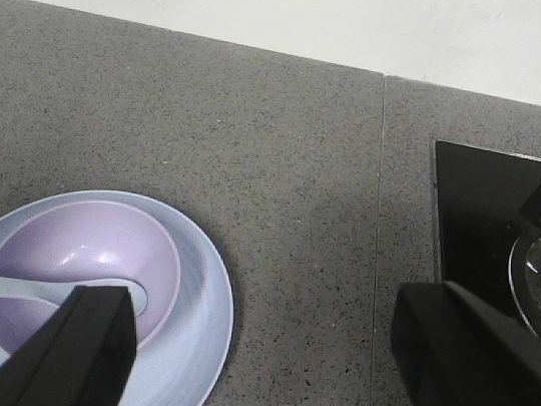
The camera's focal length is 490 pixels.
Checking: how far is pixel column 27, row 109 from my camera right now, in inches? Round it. 20in
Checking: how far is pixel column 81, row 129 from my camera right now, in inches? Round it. 20in
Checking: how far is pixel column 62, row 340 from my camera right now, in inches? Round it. 3in
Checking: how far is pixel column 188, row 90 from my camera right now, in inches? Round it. 22in
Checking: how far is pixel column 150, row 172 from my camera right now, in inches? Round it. 19in
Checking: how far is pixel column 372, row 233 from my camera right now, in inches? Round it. 19in
